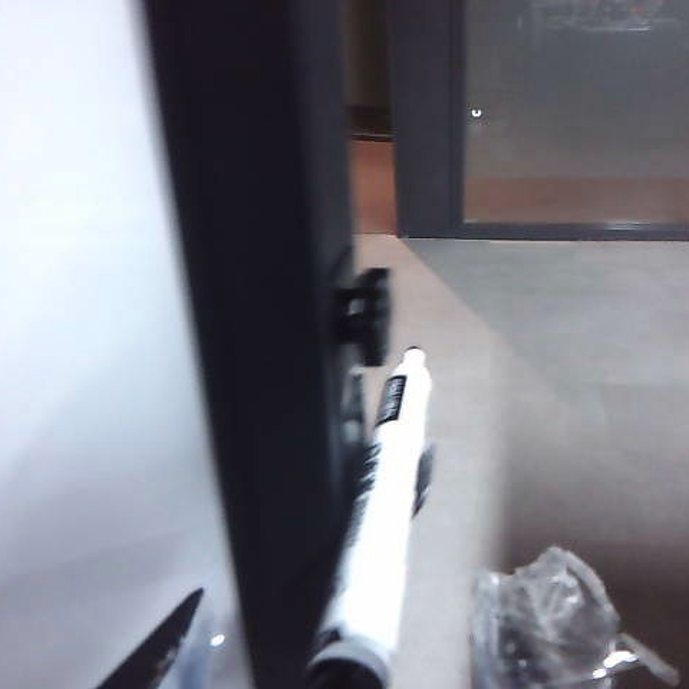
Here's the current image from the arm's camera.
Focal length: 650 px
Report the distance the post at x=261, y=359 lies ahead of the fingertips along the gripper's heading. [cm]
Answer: 6.0 cm.
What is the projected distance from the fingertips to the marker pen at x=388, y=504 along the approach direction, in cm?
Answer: 5.4 cm.
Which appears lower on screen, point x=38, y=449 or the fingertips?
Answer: The fingertips.
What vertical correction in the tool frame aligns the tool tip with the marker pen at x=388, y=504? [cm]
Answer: Down 3.7 cm.
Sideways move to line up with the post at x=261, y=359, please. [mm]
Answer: Left 24 mm.
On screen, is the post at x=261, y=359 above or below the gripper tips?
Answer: Above.
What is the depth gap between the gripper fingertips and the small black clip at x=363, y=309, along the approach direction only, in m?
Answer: 0.066 m.
